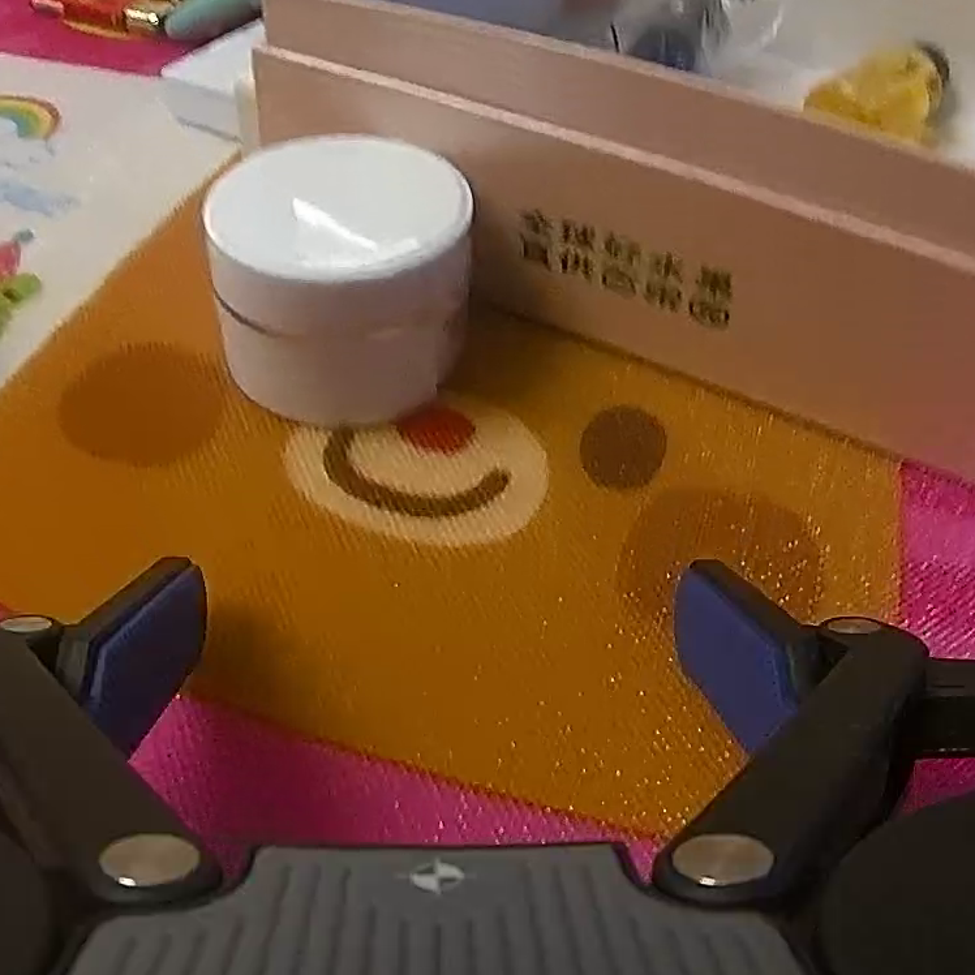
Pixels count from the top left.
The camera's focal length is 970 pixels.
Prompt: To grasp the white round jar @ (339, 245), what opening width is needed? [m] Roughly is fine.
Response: 0.05

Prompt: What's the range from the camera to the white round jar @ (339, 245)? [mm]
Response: 179

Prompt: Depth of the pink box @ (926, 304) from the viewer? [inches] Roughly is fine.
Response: 7

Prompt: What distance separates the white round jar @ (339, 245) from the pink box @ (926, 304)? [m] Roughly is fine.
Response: 0.11

